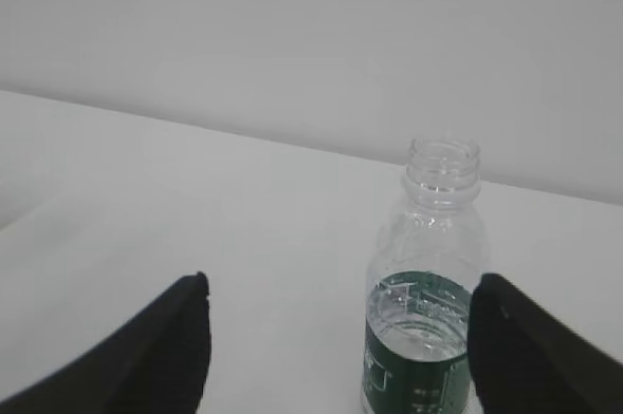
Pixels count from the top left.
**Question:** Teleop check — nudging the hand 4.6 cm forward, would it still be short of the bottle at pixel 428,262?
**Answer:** yes

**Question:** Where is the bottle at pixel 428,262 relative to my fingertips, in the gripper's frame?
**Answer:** right by 4.4 cm, down by 5.5 cm, forward by 9.7 cm

